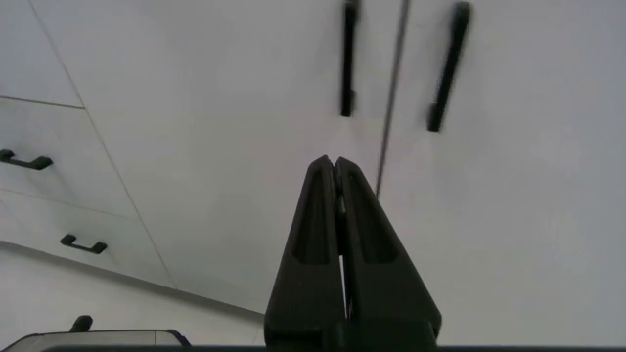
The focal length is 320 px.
the point at (361, 57) further than 61 centimeters from cam
Return a boolean.

false

Say the depth of the cabinet door at (225, 117).

34.5 centimeters

which of the point at (495, 258) and the point at (258, 187) does the camera see from farther away

the point at (258, 187)

Is it the point at (188, 283) or the point at (543, 190) that's closer to the camera?

the point at (543, 190)

I need to know: is the point at (401, 168) nearer the camera than the point at (173, 152) is? Return a boolean.

true

What's the distance between the cabinet door at (225, 117) and the point at (543, 190)?

31.5 centimeters

Determine the distance from the point at (361, 57) to the point at (173, 152).

27.4 centimeters

Measure the straight-line distance from the point at (401, 168) to the point at (258, 187).

18.4 centimeters

